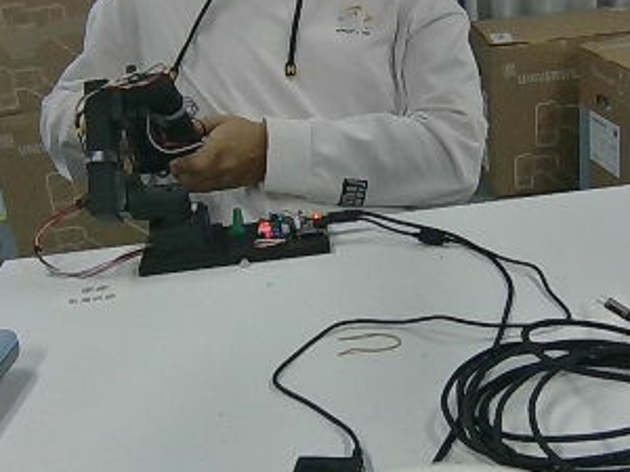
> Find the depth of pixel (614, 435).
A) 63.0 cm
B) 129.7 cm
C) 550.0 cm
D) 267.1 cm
A)
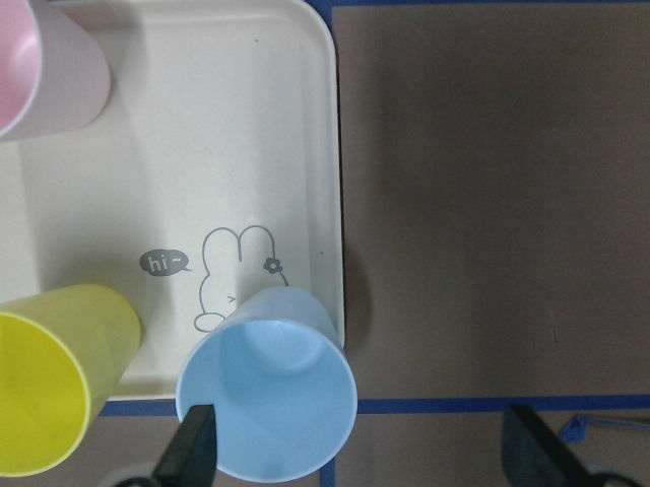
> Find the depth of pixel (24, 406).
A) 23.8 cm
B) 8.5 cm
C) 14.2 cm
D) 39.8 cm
A)
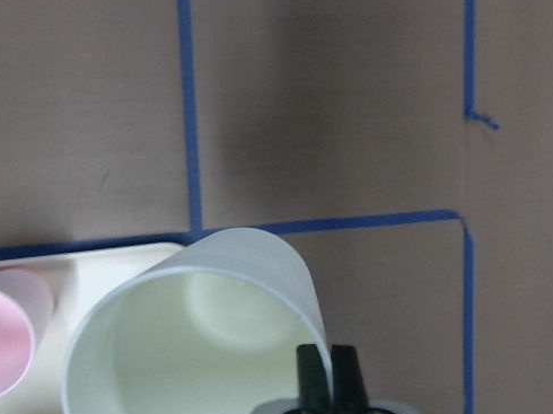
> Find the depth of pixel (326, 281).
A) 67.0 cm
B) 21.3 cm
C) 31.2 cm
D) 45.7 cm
D)
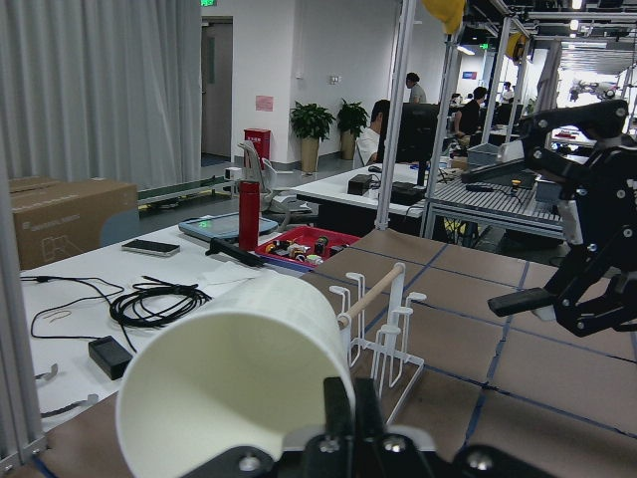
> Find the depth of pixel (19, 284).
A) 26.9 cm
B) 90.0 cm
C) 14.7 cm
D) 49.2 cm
D)
